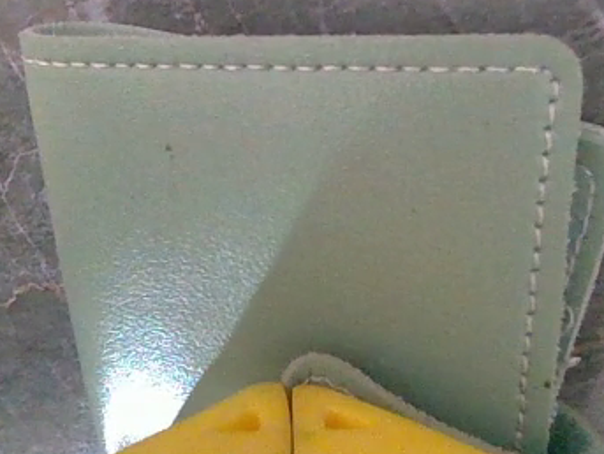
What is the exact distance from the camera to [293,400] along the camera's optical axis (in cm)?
8.7

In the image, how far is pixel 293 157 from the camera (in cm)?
8.3

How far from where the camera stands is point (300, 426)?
0.080 meters

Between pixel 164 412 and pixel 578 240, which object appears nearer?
pixel 578 240

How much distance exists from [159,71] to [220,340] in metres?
0.040

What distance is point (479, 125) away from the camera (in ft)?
0.245

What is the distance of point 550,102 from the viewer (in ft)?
0.235

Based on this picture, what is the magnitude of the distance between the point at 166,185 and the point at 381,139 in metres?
0.030

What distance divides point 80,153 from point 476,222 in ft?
0.172

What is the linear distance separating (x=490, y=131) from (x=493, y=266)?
1.7 cm

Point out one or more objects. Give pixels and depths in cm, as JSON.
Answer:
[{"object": "card holder", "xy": [303, 199], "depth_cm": 8.5}]

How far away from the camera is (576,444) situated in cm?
9.4

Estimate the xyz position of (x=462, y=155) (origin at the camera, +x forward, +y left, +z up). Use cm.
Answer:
(7.7, -1.8, 0.8)

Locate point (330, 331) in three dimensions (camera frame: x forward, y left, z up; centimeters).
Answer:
(9.3, -0.4, -1.4)

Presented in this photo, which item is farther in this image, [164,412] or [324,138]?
[164,412]

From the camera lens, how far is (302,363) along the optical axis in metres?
0.093

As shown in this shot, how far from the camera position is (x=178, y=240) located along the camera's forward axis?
94 millimetres
